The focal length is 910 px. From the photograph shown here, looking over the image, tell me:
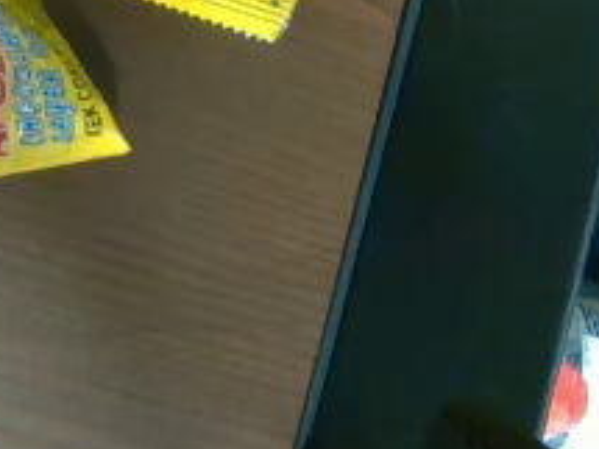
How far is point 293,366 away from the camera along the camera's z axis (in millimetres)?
275

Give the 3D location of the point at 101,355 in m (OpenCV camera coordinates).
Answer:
(-0.054, 0.036, 0.245)

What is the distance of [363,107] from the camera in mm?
277

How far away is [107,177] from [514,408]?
11.2 cm

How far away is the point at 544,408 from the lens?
21.3 cm

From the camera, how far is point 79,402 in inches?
9.58

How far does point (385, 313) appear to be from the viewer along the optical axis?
26.1cm

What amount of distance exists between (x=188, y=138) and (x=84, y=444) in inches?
3.45

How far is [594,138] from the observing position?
21.5cm

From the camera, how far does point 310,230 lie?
0.895ft

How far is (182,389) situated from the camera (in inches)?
10.16

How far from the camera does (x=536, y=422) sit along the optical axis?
213 mm

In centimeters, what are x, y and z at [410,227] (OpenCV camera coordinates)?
(2.8, 0.0, 26.0)

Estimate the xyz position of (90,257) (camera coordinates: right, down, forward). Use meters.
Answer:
(-0.056, 0.009, 0.240)

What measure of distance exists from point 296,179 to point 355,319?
4.2cm
